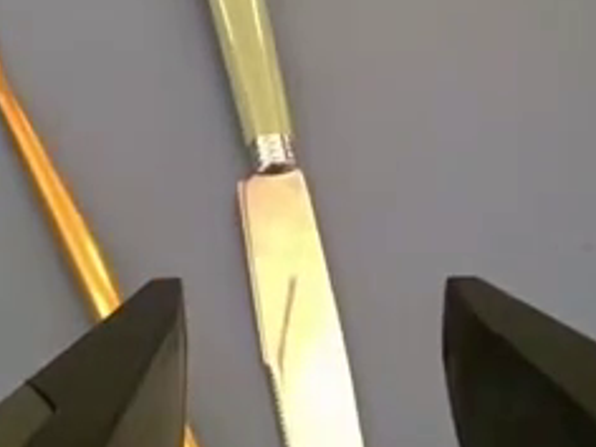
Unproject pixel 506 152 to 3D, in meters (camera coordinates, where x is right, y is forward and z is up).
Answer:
(0.060, 0.244, 0.021)

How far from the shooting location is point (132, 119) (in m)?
0.226

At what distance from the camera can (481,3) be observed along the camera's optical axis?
27.7 centimetres

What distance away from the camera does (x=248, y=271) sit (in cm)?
20.8

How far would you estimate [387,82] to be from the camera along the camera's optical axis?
0.251 metres

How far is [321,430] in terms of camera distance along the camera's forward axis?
0.190m

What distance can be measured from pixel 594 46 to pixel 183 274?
0.161 meters

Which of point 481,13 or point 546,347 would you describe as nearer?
point 546,347

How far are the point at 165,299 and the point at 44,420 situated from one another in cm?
3.1

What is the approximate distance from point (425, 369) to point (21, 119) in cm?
12.3

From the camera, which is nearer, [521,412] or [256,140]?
[521,412]

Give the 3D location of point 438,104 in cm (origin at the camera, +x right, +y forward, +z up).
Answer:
(4.2, 24.9, 3.6)

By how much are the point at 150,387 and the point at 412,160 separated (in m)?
0.171

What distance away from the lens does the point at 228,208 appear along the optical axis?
21.7 centimetres

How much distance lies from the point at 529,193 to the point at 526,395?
0.162 m

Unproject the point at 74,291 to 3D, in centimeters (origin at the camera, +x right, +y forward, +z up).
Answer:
(-5.5, 19.6, -1.6)

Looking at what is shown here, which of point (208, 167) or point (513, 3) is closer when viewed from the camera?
point (208, 167)

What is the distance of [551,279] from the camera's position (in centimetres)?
22.5

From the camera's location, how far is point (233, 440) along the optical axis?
186mm

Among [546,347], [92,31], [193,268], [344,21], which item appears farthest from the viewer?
[344,21]

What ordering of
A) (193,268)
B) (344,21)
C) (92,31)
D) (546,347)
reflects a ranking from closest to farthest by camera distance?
(546,347) < (193,268) < (92,31) < (344,21)

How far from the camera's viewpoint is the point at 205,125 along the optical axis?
0.229 metres

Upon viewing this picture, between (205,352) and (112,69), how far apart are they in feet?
0.297
